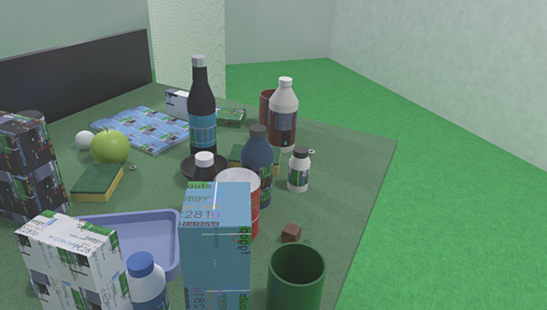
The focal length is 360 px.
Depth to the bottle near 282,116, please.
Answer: 83cm
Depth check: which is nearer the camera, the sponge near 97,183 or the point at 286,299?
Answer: the point at 286,299
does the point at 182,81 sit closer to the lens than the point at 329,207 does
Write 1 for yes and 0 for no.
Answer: 0
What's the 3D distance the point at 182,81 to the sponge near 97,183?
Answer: 210cm
